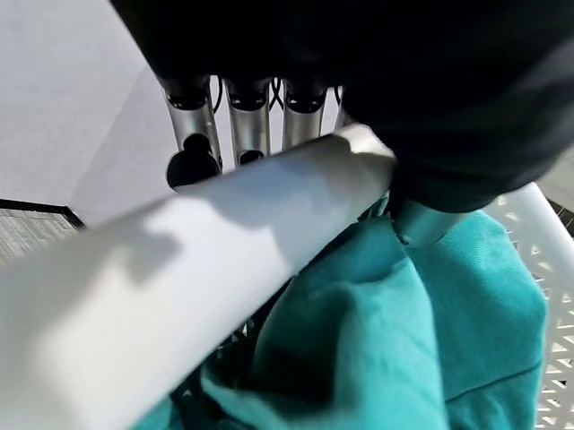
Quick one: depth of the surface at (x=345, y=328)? 2.8 inches
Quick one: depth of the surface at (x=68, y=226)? 49.5 inches
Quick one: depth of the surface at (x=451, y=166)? 2.7 inches
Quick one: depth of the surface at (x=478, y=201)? 3.3 inches
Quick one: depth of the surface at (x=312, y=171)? 3.2 inches
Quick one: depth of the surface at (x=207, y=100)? 4.0 inches
